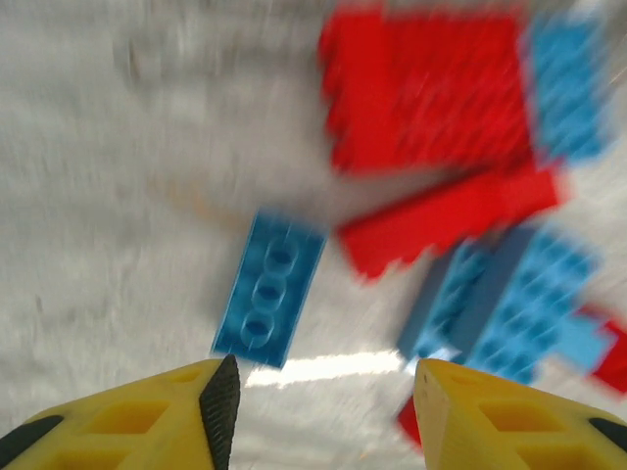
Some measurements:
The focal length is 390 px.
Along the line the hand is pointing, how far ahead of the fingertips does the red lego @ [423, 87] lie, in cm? The approach-axis offset between the TCP and the red lego @ [423, 87] is 10.1 centimeters.
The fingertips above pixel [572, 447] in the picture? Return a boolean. True.
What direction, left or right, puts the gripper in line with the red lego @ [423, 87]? Relative to the end effector, the red lego @ [423, 87] falls on the right.
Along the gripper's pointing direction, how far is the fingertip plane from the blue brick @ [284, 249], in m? The blue brick @ [284, 249] lies ahead of the gripper tips, along the gripper axis, by 0.073 meters.
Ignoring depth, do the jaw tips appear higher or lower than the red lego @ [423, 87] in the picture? The jaw tips are lower in the picture.
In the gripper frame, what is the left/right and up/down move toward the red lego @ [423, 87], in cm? The in-plane displacement from the gripper axis to the red lego @ [423, 87] amounts to 4.1 centimeters to the right and 5.9 centimeters up.
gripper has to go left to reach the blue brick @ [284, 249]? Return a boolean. true
